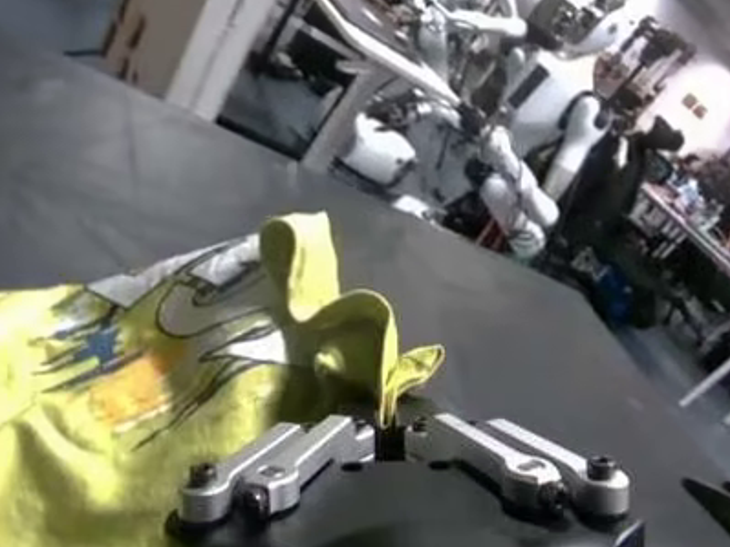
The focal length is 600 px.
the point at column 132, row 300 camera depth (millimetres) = 307
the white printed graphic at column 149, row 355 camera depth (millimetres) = 279
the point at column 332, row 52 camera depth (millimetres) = 3823
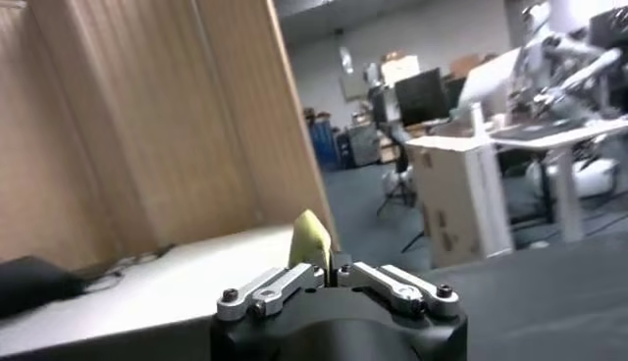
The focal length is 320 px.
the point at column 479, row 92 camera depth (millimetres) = 2548
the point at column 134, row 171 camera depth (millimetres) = 1410
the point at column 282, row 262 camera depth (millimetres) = 905
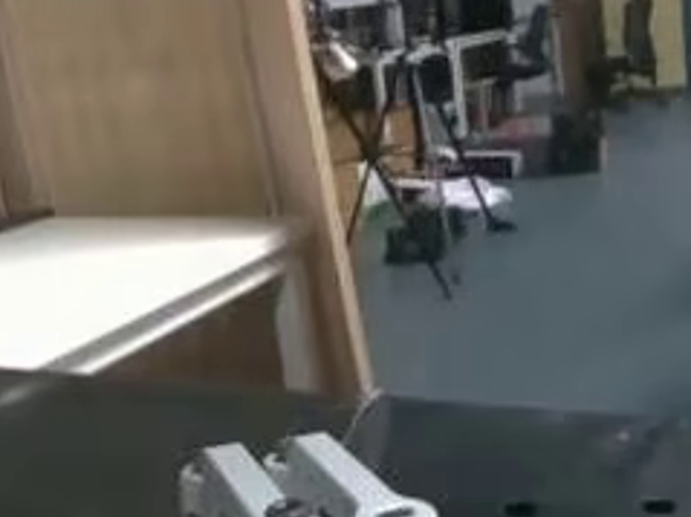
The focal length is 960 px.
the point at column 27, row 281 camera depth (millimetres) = 1355
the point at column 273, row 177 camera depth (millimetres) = 1761
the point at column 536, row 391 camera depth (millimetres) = 2638
